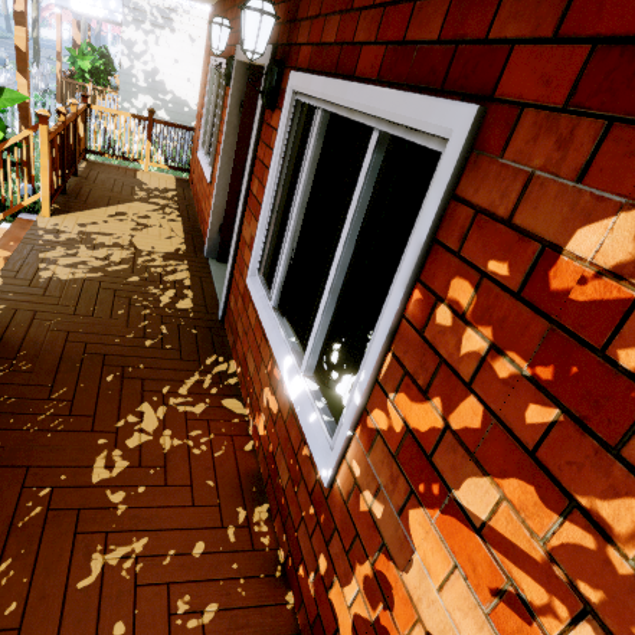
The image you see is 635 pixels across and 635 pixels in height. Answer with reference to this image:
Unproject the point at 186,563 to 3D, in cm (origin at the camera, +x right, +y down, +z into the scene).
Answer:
(-63, 118, 207)

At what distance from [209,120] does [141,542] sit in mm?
6236

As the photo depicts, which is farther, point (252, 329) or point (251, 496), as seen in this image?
point (252, 329)

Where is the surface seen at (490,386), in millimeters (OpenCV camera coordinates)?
(405, 170, 1125)

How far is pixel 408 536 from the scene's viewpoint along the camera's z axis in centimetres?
134

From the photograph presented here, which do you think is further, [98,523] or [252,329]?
[252,329]

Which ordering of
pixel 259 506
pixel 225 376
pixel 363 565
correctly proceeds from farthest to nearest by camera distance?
pixel 225 376 → pixel 259 506 → pixel 363 565

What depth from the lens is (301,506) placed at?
2096 mm

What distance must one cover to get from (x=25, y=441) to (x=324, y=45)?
267 centimetres

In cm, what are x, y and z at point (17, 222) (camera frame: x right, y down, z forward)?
(-349, -109, 517)

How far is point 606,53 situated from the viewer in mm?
973

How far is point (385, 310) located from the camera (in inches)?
62.3

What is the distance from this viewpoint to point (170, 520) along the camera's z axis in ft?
7.39

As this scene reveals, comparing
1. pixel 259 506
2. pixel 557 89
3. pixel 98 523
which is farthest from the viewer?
pixel 259 506

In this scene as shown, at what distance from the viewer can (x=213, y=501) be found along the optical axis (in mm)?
2437

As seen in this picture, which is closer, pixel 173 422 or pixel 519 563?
pixel 519 563

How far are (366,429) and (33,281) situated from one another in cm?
370

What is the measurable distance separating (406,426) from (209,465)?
1.65 metres

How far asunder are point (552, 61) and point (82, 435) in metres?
2.72

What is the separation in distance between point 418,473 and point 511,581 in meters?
0.38

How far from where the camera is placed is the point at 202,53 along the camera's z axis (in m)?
15.2

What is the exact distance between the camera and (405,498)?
54.0 inches

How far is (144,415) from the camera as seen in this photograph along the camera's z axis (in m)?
2.89
